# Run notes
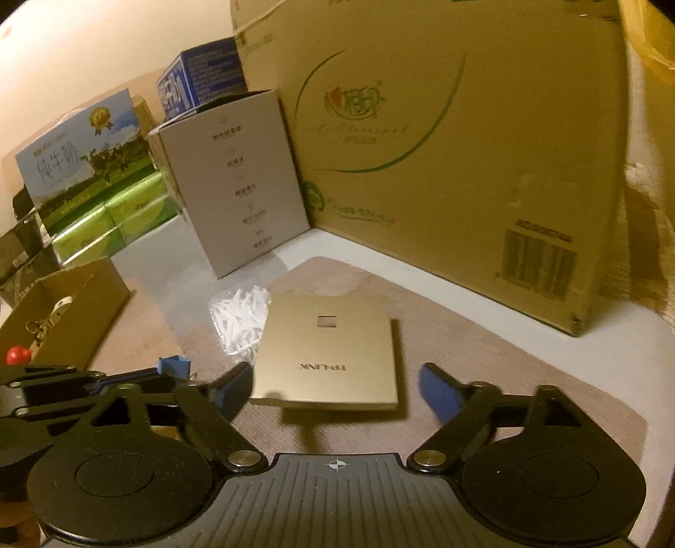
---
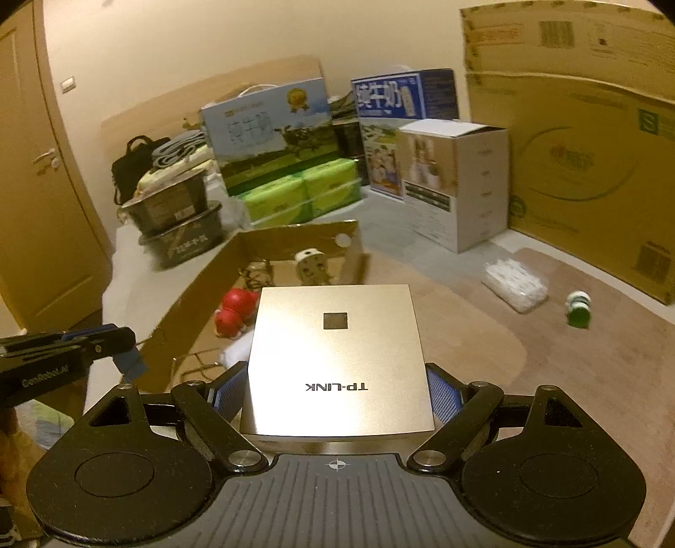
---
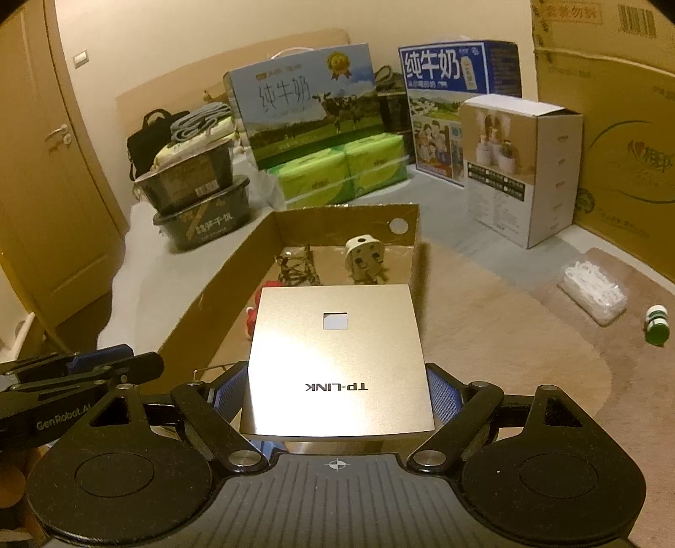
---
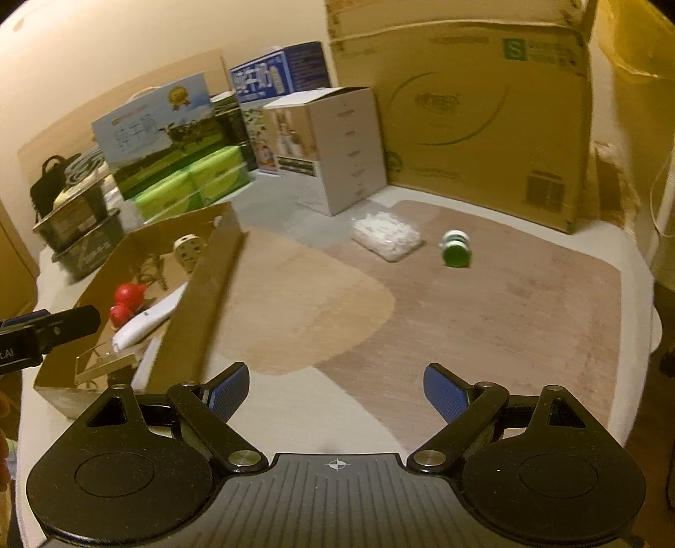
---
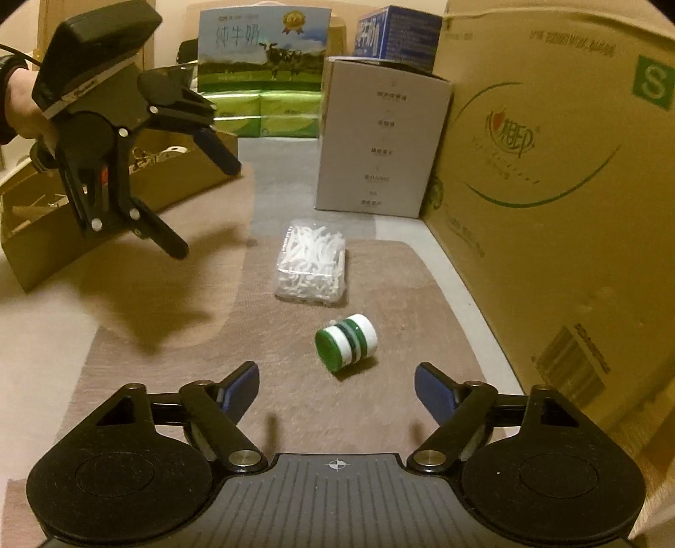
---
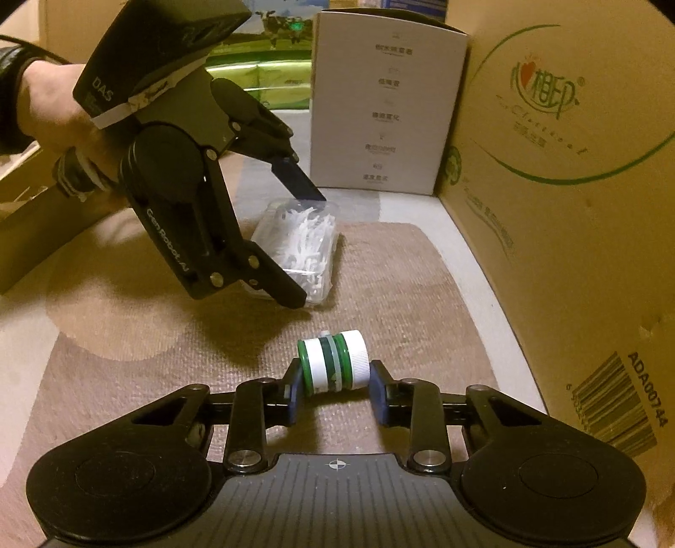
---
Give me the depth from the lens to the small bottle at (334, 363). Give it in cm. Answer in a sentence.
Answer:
The distance between the lens and the small bottle at (334, 363) is 13.3 centimetres.
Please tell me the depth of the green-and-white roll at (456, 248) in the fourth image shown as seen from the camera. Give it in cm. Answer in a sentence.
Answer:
The picture puts the green-and-white roll at (456, 248) in the fourth image shown at a depth of 32.7 centimetres.
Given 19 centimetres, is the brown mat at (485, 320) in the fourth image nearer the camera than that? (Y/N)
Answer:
N
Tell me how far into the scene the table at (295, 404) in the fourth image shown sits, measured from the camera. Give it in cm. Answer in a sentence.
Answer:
Measured from the camera, the table at (295, 404) in the fourth image shown is 25.4 centimetres away.
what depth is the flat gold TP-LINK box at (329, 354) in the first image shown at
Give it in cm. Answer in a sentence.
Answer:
Along the camera's viewing axis, the flat gold TP-LINK box at (329, 354) in the first image shown is 19.7 centimetres out.
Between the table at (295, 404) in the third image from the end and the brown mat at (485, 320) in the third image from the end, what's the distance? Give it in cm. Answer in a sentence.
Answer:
The brown mat at (485, 320) in the third image from the end lies at a distance from the table at (295, 404) in the third image from the end of about 19.1 centimetres.
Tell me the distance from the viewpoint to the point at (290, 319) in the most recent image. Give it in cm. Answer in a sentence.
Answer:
The distance from the camera to the point at (290, 319) in the most recent image comes out to 19.8 centimetres.
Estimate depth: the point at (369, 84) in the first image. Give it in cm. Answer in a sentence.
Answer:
The point at (369, 84) in the first image sits 20.5 centimetres from the camera.
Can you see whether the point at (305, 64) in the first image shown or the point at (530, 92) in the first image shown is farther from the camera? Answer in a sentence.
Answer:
Seen from the camera, of the point at (305, 64) in the first image shown and the point at (530, 92) in the first image shown the further one is the point at (305, 64) in the first image shown.
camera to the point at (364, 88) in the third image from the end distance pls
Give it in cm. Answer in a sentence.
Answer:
The depth at the point at (364, 88) in the third image from the end is 40.7 centimetres.
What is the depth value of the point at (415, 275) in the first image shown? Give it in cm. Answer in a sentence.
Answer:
The picture puts the point at (415, 275) in the first image shown at a depth of 28.4 centimetres.
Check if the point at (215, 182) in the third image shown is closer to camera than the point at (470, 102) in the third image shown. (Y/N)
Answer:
N
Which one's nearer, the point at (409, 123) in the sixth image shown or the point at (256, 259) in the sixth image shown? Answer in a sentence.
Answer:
In the depth comparison of the point at (409, 123) in the sixth image shown and the point at (256, 259) in the sixth image shown, the closer one is the point at (256, 259) in the sixth image shown.
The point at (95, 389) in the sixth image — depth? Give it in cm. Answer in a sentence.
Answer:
Seen from the camera, the point at (95, 389) in the sixth image lies at a depth of 14.8 centimetres.
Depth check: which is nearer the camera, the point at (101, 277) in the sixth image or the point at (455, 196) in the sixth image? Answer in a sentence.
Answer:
Checking the point at (101, 277) in the sixth image against the point at (455, 196) in the sixth image, the one with less depth is the point at (101, 277) in the sixth image.
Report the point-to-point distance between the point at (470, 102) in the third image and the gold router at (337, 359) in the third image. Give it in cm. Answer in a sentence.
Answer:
The point at (470, 102) in the third image and the gold router at (337, 359) in the third image sit about 39.2 centimetres from each other.
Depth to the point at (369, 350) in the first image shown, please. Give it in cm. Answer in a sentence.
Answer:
Measured from the camera, the point at (369, 350) in the first image shown is 19.8 centimetres away.
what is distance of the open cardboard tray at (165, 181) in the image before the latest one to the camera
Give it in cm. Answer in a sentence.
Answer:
Looking through the camera, the open cardboard tray at (165, 181) in the image before the latest one is about 32.5 centimetres away.
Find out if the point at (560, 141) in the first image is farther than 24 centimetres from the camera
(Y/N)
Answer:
N
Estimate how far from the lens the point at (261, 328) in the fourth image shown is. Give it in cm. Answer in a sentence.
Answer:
Seen from the camera, the point at (261, 328) in the fourth image shown lies at a depth of 32.8 centimetres.
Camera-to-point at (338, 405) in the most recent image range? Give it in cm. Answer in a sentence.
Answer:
The depth of the point at (338, 405) in the most recent image is 16.1 centimetres.
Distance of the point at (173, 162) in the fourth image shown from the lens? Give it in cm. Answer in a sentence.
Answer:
The point at (173, 162) in the fourth image shown lies at roughly 58.5 centimetres from the camera.
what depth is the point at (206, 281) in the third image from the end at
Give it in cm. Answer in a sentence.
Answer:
The distance from the camera to the point at (206, 281) in the third image from the end is 34.5 centimetres.
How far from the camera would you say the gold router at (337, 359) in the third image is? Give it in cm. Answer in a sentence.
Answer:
The gold router at (337, 359) in the third image has a depth from the camera of 13.3 centimetres.
